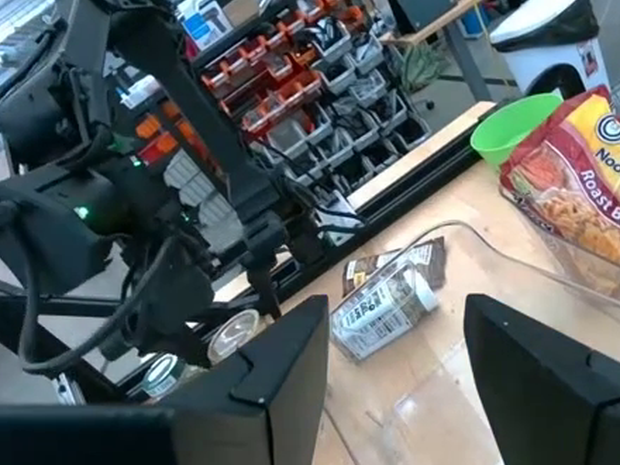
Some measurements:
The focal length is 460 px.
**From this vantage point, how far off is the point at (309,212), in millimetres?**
Around 629 millimetres

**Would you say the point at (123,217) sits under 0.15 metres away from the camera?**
No

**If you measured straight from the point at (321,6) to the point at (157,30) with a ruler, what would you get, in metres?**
Around 1.698 metres

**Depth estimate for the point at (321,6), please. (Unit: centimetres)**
Around 202.5 centimetres

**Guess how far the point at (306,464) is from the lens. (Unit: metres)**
Around 0.083 metres

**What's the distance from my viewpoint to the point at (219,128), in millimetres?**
Around 568 millimetres

